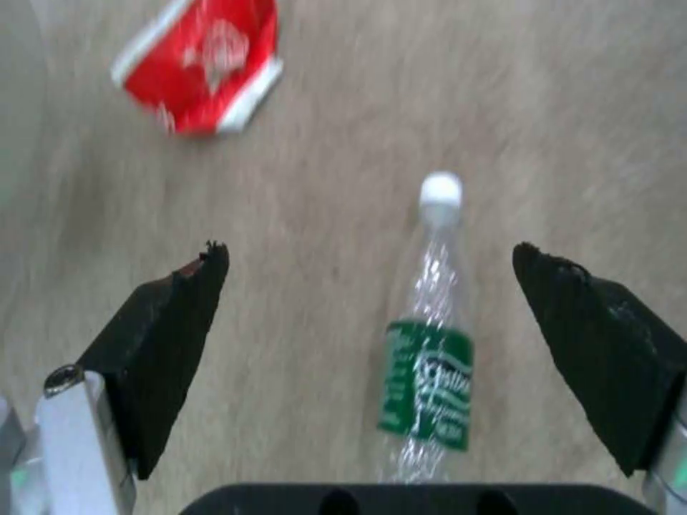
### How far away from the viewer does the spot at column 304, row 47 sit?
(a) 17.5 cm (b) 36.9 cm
b

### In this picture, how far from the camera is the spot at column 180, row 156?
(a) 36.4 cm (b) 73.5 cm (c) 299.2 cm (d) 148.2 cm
a

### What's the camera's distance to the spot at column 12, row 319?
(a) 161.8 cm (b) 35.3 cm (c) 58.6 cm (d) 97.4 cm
b

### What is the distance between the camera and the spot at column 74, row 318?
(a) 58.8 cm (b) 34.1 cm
b

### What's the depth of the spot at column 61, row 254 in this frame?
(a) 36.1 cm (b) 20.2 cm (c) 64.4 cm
a

